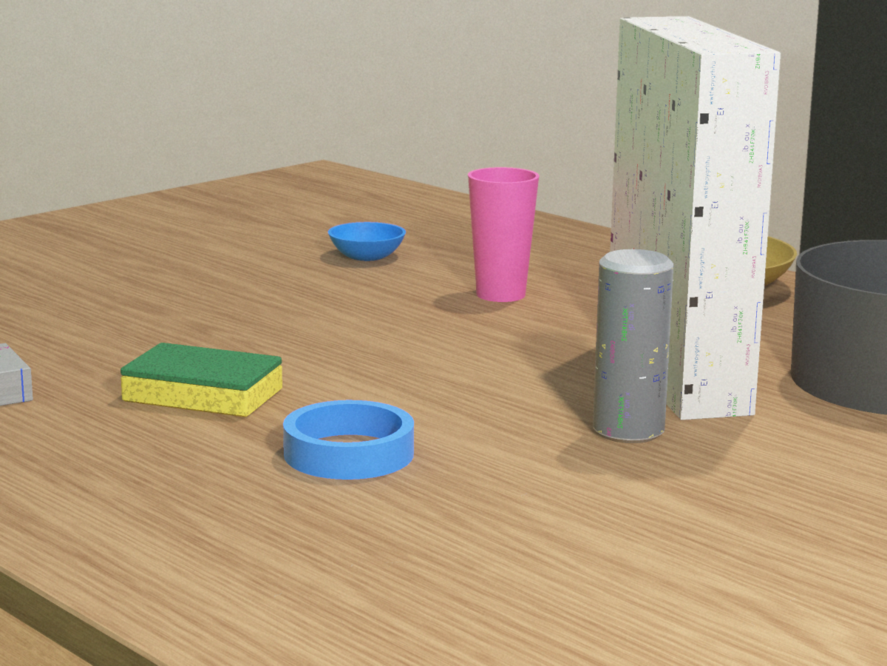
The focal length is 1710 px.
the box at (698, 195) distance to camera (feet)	4.1
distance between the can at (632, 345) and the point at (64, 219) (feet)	2.8
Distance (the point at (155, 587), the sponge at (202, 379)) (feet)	1.0
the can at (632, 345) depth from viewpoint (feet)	4.0
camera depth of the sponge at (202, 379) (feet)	4.2
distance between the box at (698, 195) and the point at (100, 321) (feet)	1.9
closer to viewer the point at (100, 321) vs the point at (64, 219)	point at (100, 321)
